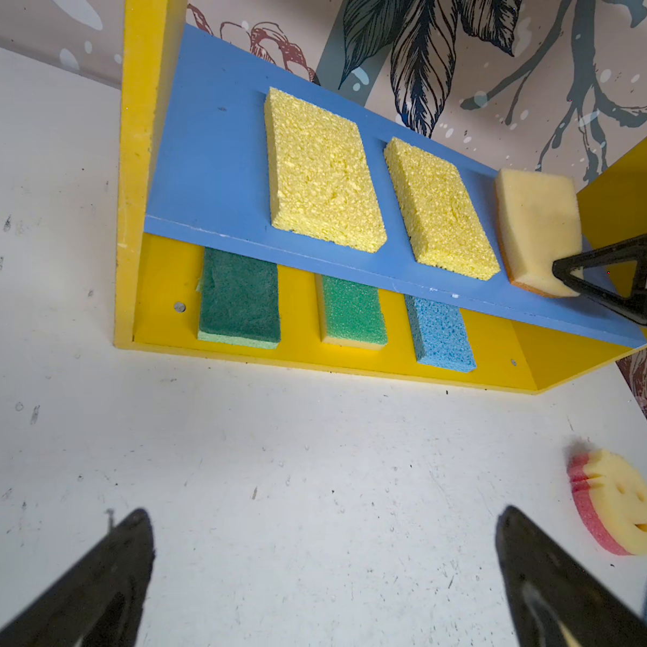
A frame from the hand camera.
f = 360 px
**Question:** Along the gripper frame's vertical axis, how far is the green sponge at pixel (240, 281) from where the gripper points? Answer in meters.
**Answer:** Shift 0.035 meters down.

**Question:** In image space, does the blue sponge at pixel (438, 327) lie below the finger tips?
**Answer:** No.

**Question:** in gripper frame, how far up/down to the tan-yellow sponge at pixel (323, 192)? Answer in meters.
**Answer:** The gripper should go 0.049 meters up.

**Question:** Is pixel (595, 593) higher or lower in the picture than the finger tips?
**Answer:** Pixel (595, 593) is lower in the picture.

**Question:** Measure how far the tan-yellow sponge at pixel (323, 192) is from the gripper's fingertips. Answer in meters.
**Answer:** Something like 0.186 meters.

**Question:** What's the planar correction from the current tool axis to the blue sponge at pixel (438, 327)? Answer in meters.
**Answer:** The gripper should go 0.137 meters right and 0.118 meters down.

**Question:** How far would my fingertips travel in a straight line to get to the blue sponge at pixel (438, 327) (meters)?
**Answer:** approx 0.365 meters

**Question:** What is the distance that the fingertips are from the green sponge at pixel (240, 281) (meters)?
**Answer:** Something like 0.259 meters.

